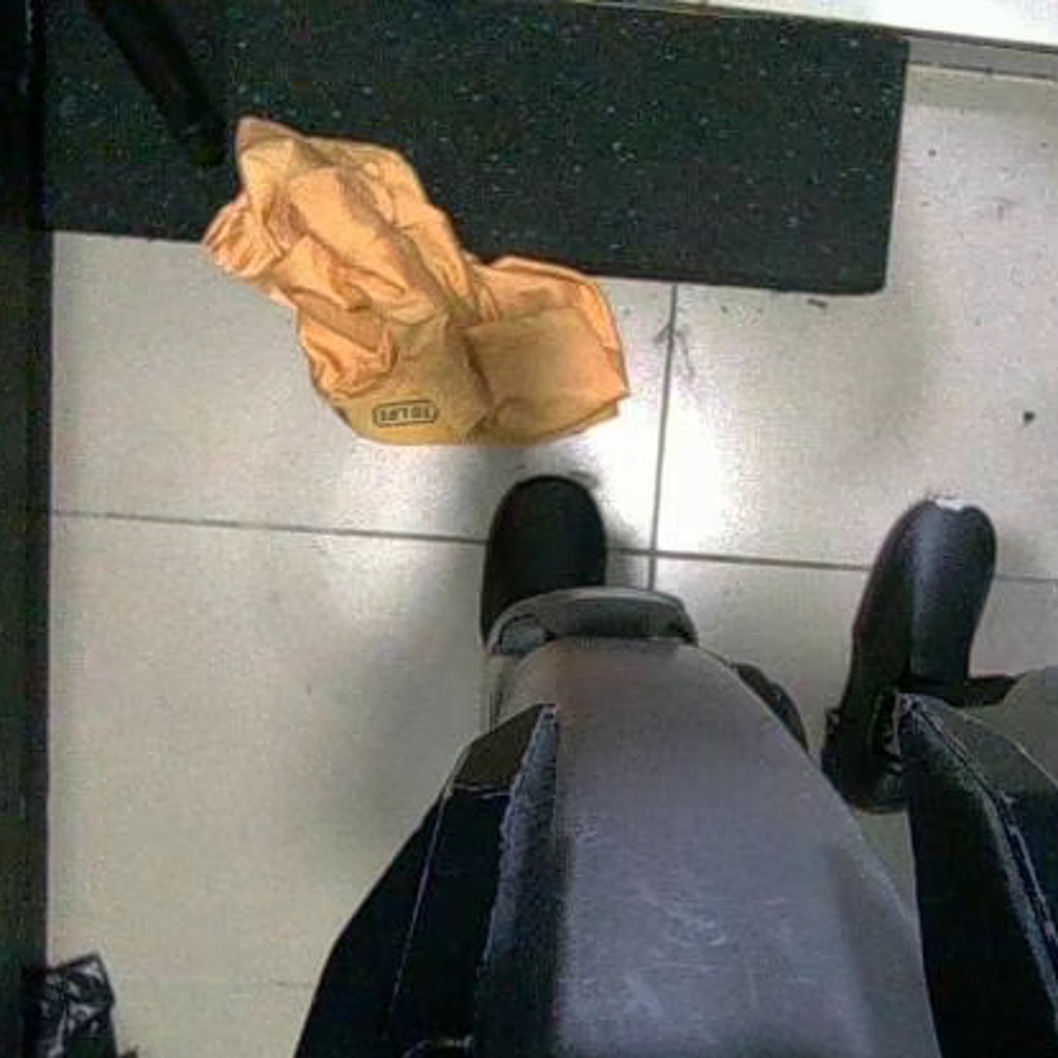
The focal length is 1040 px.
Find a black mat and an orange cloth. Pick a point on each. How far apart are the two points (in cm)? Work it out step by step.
Black mat: pixel (521, 126), depth ≈ 53.8 cm
Orange cloth: pixel (419, 319), depth ≈ 49.6 cm
Difference in the image plane ≈ 12.2 cm
Depth difference = 53.8 - 49.6 = 4.2 cm
Distance = √(difference in the image plane² + depth difference²) = √(12.2² + 4.2²) = 12.9 cm
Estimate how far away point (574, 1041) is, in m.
0.10
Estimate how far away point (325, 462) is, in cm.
58.3
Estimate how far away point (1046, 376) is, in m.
0.61
